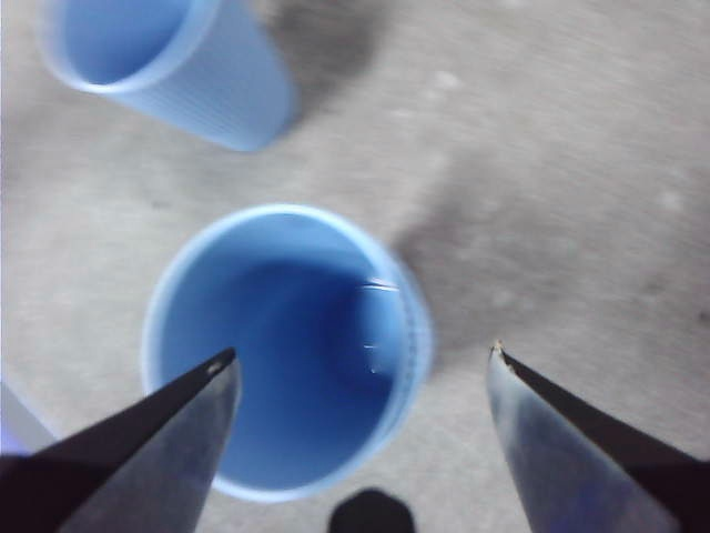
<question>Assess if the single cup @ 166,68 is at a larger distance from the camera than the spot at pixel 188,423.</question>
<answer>yes</answer>
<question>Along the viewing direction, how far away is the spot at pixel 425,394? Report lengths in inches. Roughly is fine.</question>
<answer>Estimated at 10 inches.</answer>
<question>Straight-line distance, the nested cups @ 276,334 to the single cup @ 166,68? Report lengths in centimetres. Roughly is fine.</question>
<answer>11 centimetres</answer>
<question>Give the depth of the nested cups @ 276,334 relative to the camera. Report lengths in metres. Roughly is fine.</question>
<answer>I'd estimate 0.21 metres.</answer>
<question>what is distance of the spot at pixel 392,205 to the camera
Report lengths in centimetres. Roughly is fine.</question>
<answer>About 27 centimetres from the camera.</answer>
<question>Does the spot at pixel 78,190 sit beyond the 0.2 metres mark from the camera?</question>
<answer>yes</answer>
